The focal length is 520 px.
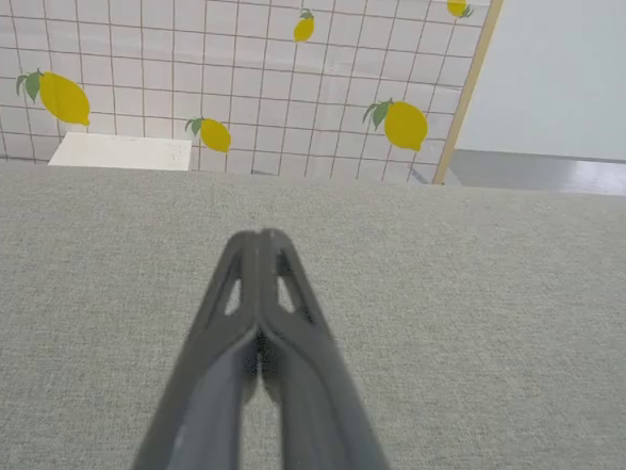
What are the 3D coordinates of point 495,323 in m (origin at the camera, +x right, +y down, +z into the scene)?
(0.100, 0.049, 0.307)

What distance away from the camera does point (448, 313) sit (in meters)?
0.306

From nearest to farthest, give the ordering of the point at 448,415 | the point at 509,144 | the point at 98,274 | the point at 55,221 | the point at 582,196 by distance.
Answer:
the point at 448,415 < the point at 98,274 < the point at 55,221 < the point at 582,196 < the point at 509,144

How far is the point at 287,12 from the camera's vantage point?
2.637 feet

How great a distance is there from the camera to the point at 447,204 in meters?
0.430

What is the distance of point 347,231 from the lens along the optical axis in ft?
1.188

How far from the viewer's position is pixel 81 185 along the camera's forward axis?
363 mm

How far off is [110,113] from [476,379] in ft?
2.574

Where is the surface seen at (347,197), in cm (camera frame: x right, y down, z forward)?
(2.5, -2.9, 40.6)

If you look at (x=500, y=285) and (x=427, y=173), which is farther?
(x=427, y=173)

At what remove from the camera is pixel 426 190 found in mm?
448

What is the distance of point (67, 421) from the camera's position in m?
0.210

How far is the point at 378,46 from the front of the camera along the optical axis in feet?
2.824

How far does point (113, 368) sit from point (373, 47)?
2.465 feet

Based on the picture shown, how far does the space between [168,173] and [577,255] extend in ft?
0.994

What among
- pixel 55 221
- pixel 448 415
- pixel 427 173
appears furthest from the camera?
pixel 427 173

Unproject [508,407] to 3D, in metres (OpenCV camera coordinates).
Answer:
(0.090, 0.081, 0.261)

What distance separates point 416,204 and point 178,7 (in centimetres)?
56.3

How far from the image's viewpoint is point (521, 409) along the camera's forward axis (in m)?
0.261

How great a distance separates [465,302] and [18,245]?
10.60 inches

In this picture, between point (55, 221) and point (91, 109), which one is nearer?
point (55, 221)

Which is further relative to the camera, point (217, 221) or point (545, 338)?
point (217, 221)

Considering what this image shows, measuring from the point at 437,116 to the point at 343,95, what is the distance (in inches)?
7.00
